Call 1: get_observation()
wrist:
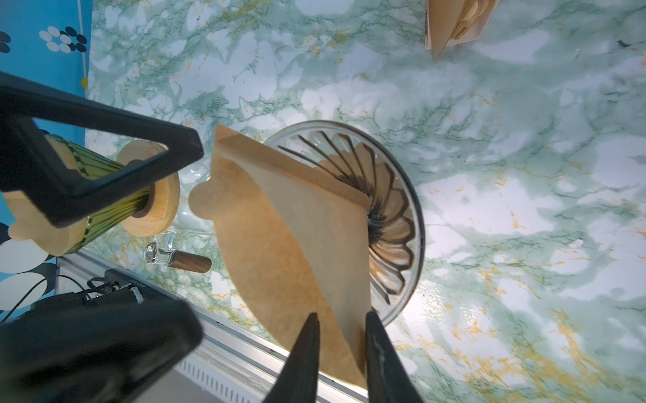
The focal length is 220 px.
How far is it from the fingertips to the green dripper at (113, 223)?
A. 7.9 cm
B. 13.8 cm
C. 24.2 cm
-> C.
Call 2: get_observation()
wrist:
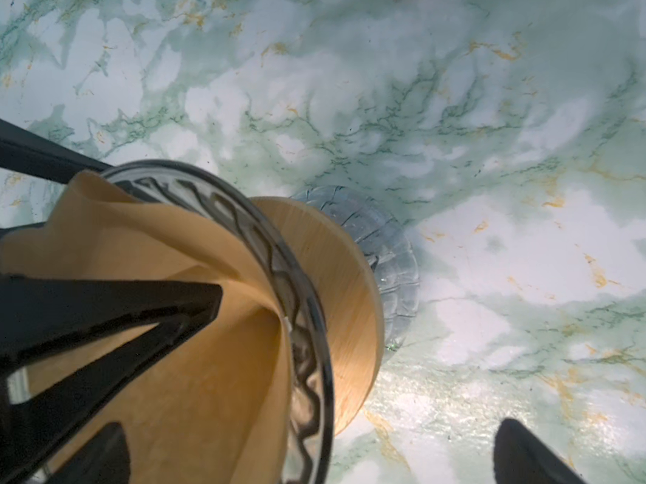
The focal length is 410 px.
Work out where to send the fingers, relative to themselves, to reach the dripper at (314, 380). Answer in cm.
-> Right: 0.2 cm, up: 1.3 cm, forward: 0.5 cm
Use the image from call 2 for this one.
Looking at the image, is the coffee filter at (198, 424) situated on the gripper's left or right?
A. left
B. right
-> A.
